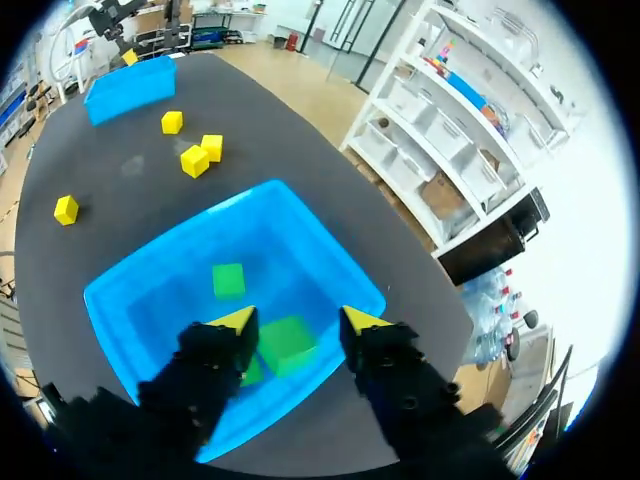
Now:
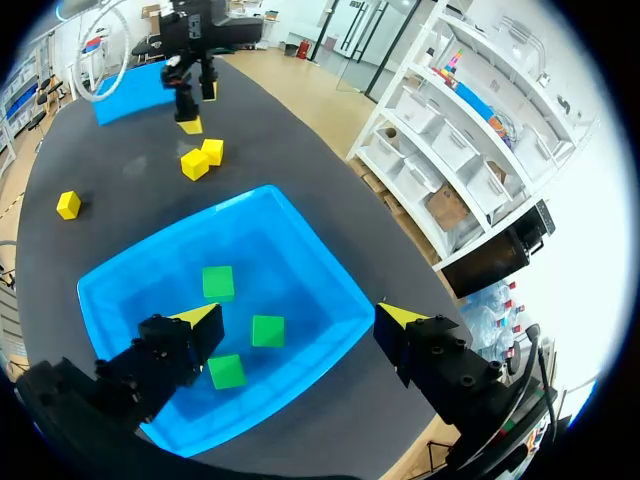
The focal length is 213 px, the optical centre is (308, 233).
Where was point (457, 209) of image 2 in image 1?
[452, 197]
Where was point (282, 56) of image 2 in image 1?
[271, 49]
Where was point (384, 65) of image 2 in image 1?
[374, 55]
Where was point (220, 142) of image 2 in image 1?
[219, 137]
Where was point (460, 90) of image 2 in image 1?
[452, 79]
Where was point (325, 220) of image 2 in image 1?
[329, 213]
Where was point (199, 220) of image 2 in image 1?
[208, 219]
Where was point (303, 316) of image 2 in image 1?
[314, 309]
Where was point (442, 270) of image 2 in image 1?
[439, 258]
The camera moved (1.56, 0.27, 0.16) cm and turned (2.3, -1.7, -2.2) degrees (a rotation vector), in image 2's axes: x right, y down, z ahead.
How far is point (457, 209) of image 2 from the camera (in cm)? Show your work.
Match in image 1: (452, 197)
Lens distortion: too large to triangulate
Depth by eye ≈ 119.5 cm
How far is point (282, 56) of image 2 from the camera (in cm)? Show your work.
Match in image 1: (271, 49)
Lens distortion: too large to triangulate
Depth by eye ≈ 268.0 cm
